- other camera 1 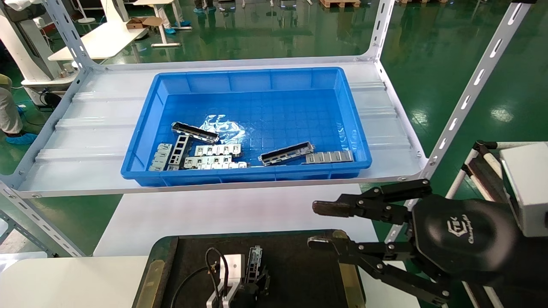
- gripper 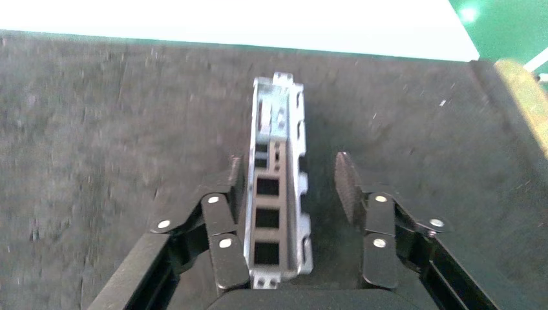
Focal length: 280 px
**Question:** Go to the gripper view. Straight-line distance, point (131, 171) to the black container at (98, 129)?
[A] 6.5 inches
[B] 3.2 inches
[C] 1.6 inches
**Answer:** C

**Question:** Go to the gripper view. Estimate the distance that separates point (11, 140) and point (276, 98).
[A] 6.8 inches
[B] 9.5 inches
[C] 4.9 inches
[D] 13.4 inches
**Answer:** A

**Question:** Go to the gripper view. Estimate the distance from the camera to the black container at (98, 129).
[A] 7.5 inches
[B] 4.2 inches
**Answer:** A

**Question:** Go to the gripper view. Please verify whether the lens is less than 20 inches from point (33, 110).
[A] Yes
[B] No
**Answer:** A

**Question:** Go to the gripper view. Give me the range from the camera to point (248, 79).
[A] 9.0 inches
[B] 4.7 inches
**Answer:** A

